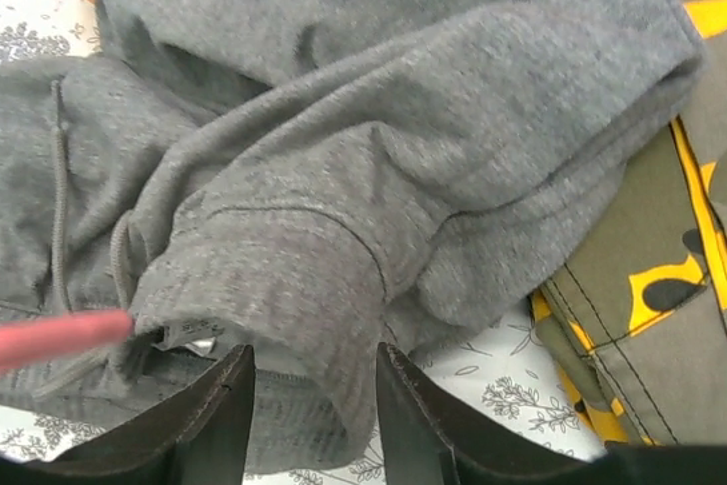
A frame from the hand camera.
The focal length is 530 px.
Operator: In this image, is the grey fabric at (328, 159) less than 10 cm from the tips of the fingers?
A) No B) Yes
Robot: B) Yes
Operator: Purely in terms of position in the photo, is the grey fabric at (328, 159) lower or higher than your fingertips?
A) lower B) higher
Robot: B) higher
